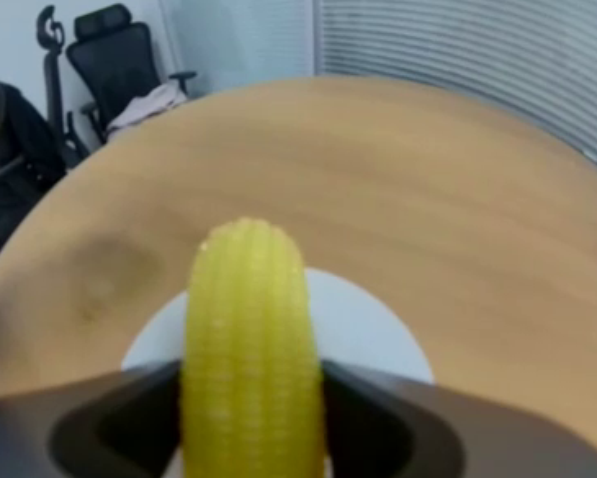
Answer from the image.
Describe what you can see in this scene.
A gripper with dark fingers holds a yellow corn cob above a wooden table with a white plate on it. Behind the table there are black office chairs, one with a pale cloth on its seat. Blinds cover the background on the right.
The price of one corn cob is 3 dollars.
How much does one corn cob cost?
3 dollars
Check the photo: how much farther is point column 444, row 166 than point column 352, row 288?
4.7 inches.
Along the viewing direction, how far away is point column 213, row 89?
47.3 inches.
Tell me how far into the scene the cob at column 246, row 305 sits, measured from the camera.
3.3 inches.
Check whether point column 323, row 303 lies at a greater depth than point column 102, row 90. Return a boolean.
False
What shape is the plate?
The plate is round.
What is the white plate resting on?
The wooden table
